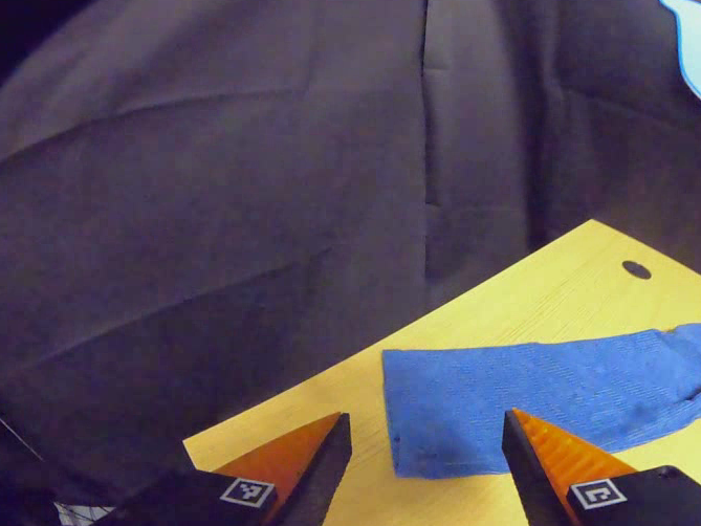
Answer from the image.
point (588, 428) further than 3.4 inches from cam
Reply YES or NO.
YES

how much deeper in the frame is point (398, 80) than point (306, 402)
Approximately 12.5 inches

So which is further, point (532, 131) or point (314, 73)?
Point (532, 131)

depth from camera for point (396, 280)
Approximately 31.2 inches

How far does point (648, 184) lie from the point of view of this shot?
Approximately 16.4 inches

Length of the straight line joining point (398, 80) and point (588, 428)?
Approximately 27.6 inches

